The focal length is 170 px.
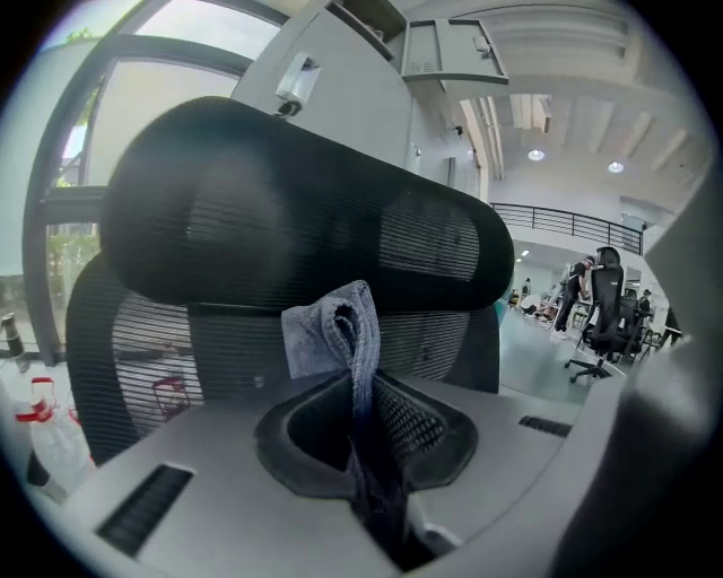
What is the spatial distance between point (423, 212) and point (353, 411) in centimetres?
19.1

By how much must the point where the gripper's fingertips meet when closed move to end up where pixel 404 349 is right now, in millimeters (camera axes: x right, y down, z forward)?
(46, 21, 81)

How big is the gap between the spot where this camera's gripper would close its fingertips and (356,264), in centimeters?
8.3

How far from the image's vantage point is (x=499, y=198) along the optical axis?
4.611m

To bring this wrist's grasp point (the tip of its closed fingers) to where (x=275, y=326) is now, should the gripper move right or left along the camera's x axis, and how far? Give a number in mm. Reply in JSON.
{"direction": "left", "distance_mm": 80}

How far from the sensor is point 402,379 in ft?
0.283

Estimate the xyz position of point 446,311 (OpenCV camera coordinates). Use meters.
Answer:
(0.119, 0.034, 0.217)

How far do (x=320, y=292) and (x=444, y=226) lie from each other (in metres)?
0.157

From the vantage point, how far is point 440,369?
0.218m

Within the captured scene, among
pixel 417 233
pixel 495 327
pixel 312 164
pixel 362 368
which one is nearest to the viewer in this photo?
pixel 362 368

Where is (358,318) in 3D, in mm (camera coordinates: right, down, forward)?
(0, 21, 106)

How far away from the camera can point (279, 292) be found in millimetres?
135

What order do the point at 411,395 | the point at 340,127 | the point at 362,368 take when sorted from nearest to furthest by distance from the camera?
the point at 411,395 → the point at 362,368 → the point at 340,127

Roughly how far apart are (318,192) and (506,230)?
8.74 inches

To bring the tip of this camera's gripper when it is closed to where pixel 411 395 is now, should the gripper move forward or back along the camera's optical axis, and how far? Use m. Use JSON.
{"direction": "back", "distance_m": 0.040}

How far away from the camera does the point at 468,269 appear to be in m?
0.193

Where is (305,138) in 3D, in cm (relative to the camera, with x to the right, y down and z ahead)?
(-4.8, -13.4, 12.3)

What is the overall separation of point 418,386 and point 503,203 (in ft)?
23.837

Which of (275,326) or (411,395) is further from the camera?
(275,326)

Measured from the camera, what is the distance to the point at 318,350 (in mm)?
115

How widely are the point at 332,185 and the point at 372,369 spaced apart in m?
0.142

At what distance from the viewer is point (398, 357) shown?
0.616ft

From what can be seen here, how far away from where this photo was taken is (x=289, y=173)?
0.384 feet

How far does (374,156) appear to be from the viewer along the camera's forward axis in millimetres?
264

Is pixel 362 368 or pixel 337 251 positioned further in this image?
pixel 337 251

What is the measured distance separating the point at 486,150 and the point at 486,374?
6.650 m
